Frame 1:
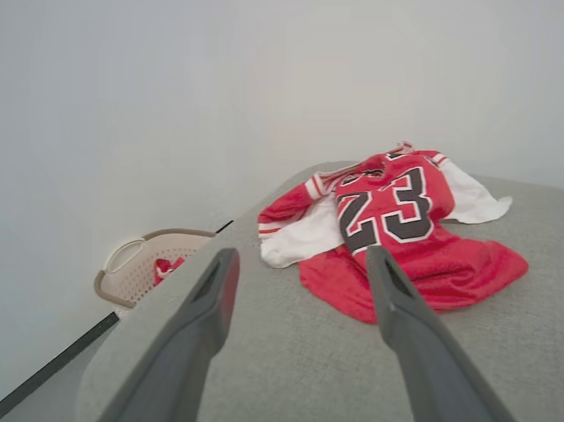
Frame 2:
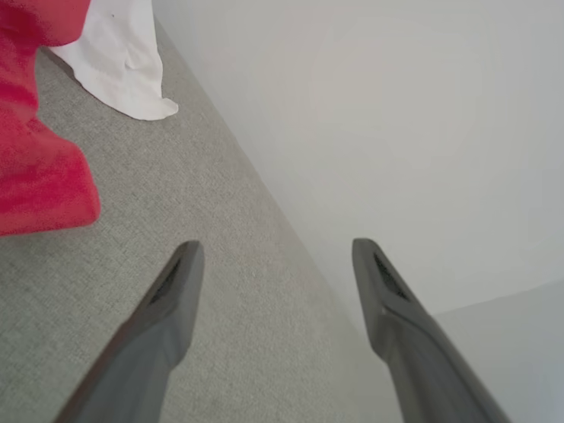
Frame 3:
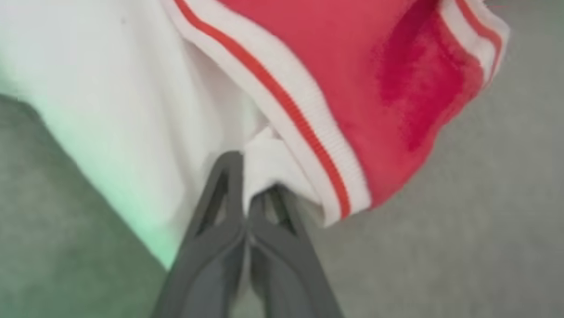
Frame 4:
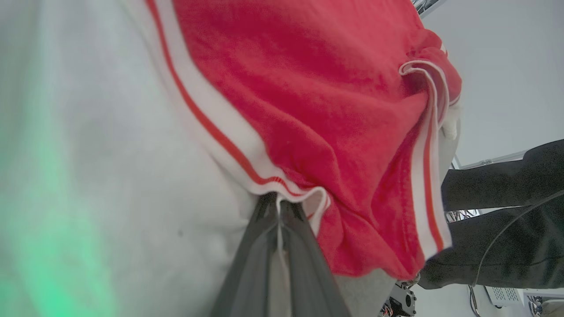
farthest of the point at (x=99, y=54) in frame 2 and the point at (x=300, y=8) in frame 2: The point at (x=300, y=8) in frame 2
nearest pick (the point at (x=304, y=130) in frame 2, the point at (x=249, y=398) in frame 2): The point at (x=249, y=398) in frame 2
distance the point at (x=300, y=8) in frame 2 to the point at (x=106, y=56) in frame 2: 13 inches
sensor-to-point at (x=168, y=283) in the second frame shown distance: 4 inches
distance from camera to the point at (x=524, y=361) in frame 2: 35 inches
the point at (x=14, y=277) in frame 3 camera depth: 4 inches
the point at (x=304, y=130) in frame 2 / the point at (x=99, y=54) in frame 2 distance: 15 inches
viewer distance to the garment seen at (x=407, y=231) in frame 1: 11 inches
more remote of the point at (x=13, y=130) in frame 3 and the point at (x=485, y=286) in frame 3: The point at (x=485, y=286) in frame 3
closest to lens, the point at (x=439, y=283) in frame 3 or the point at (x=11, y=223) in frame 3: The point at (x=11, y=223) in frame 3
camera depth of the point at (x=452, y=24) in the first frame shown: 20 inches
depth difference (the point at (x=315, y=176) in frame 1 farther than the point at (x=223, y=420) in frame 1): 5 inches
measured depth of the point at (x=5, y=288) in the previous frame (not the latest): 4 inches
